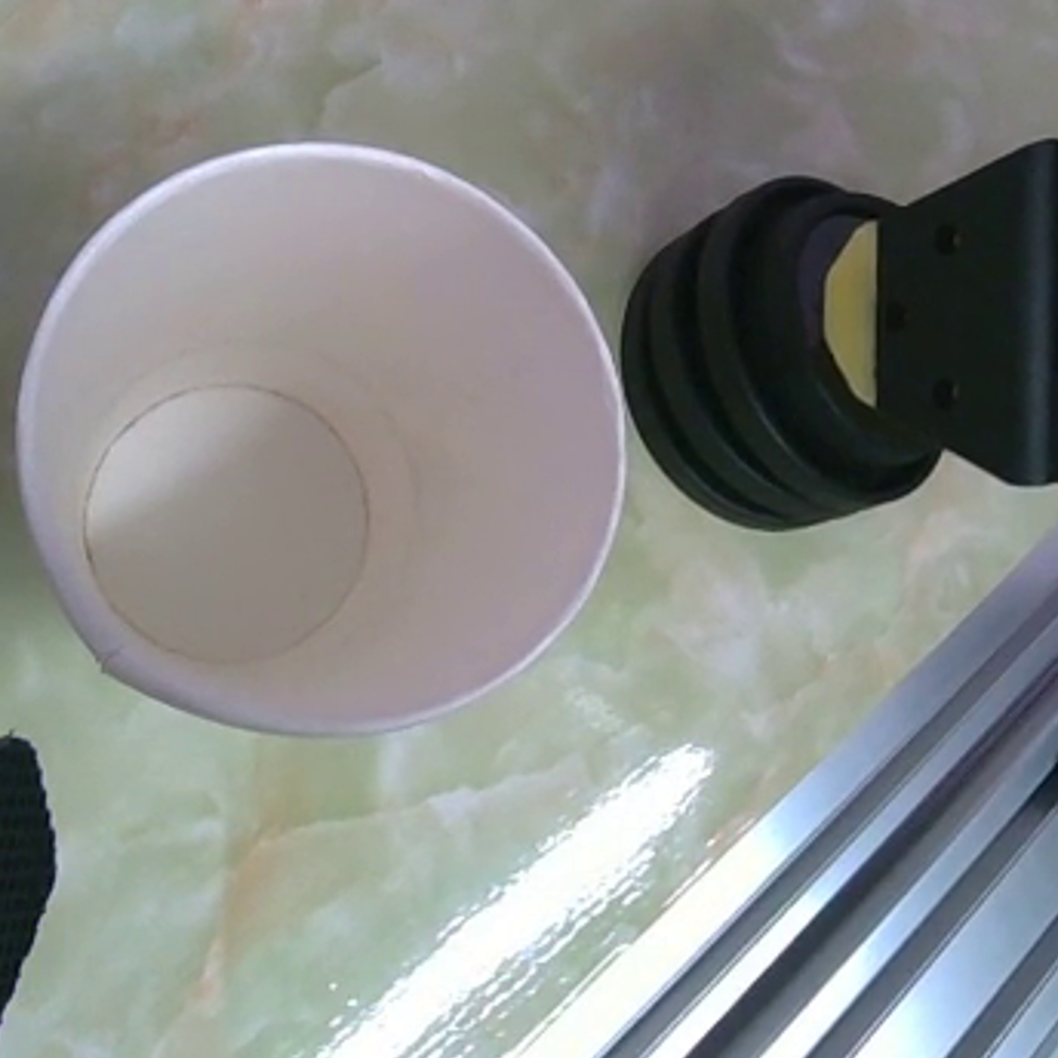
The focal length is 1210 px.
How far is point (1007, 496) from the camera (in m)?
0.373
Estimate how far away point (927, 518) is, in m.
0.356
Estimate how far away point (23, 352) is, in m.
0.260
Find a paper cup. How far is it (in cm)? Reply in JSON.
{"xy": [321, 422], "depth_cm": 28.4}
